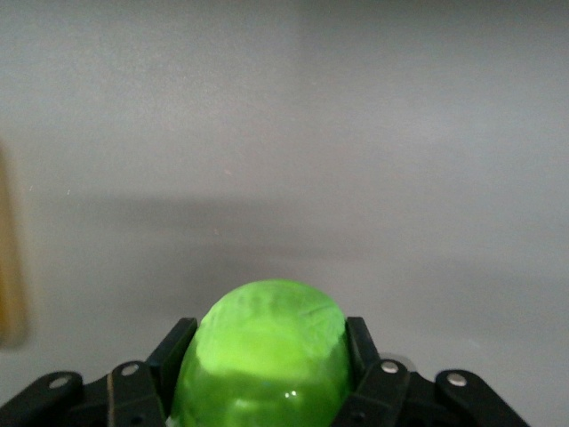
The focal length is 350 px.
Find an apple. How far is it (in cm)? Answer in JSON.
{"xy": [265, 355], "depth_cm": 11.0}
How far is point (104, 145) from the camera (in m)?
0.34
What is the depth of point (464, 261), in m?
0.34
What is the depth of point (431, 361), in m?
0.36
